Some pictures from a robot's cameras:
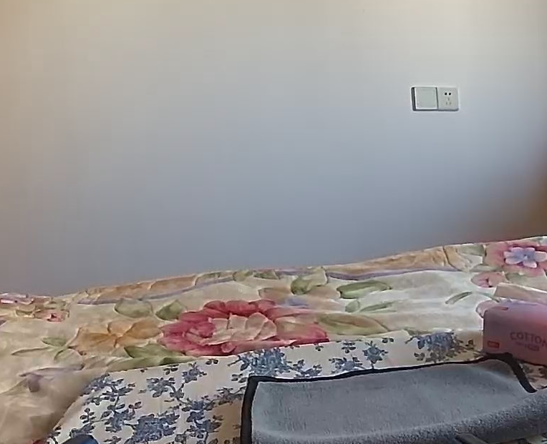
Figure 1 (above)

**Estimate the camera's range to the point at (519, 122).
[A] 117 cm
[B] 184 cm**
B

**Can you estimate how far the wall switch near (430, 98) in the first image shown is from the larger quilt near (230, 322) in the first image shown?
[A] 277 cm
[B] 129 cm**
B

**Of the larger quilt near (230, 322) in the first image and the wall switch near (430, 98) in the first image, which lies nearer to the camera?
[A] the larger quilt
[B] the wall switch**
A

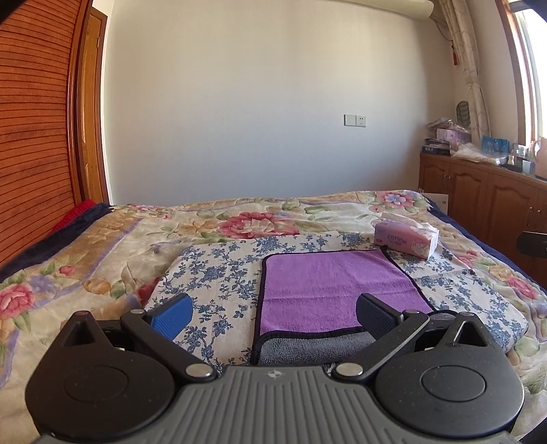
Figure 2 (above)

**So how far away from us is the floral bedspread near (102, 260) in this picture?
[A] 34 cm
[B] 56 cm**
B

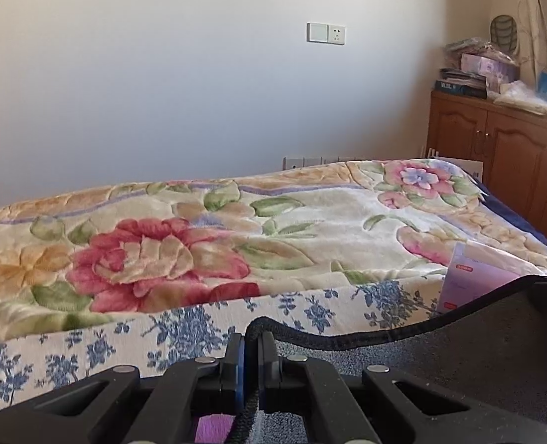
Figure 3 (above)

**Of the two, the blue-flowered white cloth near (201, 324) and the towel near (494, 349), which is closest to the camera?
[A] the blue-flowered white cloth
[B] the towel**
B

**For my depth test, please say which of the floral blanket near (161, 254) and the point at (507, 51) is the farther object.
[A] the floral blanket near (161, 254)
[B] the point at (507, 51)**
B

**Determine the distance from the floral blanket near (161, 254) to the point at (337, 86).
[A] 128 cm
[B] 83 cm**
A

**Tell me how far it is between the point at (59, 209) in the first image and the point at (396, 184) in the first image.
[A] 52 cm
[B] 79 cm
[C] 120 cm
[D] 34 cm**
C

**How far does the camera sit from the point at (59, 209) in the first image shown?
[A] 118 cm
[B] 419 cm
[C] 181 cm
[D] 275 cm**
C

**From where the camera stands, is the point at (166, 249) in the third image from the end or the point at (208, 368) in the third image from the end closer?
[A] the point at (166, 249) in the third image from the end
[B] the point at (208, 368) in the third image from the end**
B

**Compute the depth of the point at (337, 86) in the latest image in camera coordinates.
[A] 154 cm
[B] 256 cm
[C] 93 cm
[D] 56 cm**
A

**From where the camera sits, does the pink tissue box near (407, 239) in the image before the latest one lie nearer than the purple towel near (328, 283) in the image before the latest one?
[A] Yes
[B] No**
B

